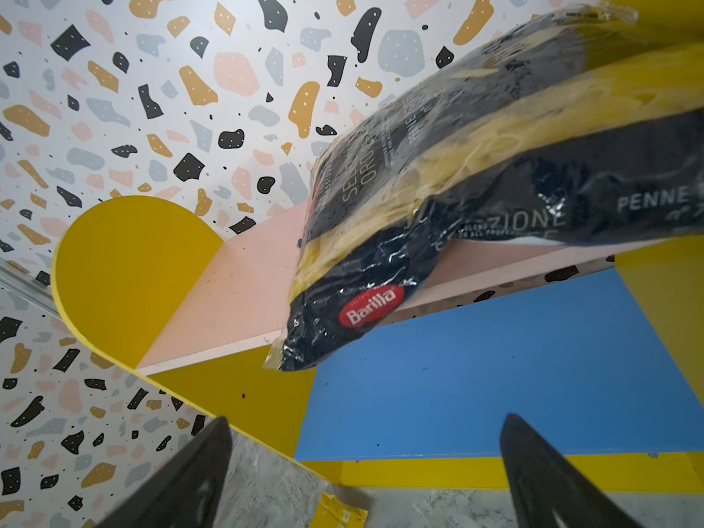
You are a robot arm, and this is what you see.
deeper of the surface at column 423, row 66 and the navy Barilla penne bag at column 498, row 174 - The surface at column 423, row 66
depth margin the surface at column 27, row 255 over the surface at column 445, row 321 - 8.0 inches
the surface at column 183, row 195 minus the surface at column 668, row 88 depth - 17.9 inches
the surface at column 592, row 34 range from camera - 5.3 inches
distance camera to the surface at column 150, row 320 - 13.8 inches
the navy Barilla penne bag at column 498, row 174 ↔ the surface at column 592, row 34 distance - 3.9 inches
